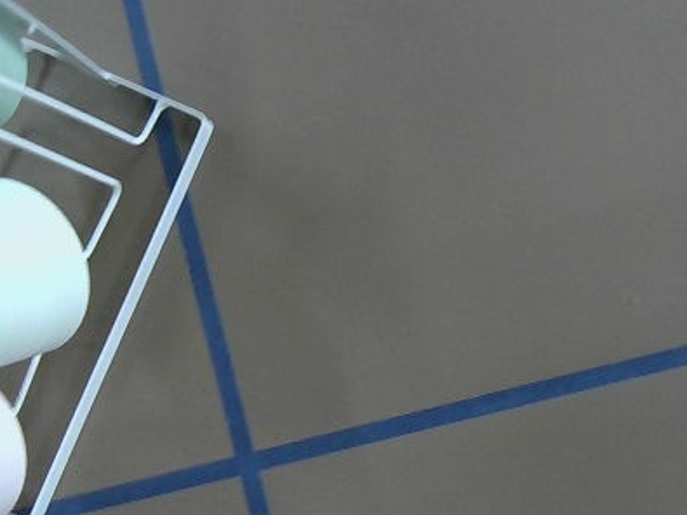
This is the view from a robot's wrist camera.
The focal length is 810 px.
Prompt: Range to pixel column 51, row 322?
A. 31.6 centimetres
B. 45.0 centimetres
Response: A.

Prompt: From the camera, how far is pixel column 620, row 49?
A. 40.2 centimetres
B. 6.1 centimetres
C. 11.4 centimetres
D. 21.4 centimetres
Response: A.

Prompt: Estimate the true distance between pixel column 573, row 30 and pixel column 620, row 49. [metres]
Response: 0.025 metres

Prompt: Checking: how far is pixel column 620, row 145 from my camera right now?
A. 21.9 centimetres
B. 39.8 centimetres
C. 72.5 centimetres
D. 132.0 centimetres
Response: B.

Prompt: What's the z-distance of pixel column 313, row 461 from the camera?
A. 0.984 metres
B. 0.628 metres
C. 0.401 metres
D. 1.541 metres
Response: C.

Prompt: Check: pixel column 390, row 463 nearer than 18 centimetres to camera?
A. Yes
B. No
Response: B.

